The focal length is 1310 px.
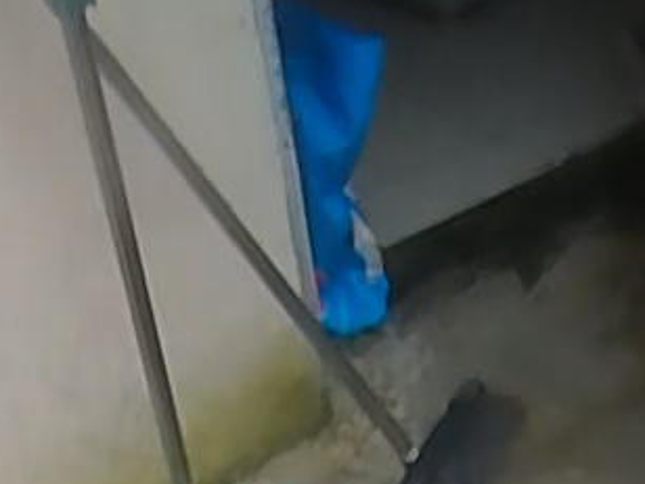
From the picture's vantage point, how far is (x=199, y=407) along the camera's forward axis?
4.405 ft

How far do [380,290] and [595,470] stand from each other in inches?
13.15

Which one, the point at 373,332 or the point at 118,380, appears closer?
the point at 118,380

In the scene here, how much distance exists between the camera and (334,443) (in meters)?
1.41

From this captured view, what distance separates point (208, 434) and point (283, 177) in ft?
1.02

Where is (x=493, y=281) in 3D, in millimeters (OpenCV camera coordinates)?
(209, 49, 1600)

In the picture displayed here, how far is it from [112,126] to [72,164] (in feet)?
0.14

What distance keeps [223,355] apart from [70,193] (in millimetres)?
271

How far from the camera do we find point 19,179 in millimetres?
1030

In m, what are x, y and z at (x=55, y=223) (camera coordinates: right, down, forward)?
(-0.218, -0.016, 1.071)

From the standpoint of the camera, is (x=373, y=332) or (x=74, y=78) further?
(x=373, y=332)

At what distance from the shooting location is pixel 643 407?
1477mm

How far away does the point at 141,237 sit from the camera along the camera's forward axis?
1.15 meters

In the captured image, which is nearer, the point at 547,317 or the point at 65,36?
the point at 65,36

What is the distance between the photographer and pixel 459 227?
170.4cm

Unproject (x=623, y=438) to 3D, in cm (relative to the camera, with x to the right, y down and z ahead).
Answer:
(33.1, 21.7, 144.4)

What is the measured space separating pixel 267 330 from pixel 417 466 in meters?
0.23

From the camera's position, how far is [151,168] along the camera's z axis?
1.08 meters

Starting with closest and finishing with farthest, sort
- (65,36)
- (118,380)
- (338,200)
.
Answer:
(65,36) < (118,380) < (338,200)

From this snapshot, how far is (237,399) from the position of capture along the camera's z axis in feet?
4.37

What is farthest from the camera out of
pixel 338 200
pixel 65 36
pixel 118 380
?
pixel 338 200

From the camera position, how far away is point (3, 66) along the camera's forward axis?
39.02 inches

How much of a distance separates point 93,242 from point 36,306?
0.237ft
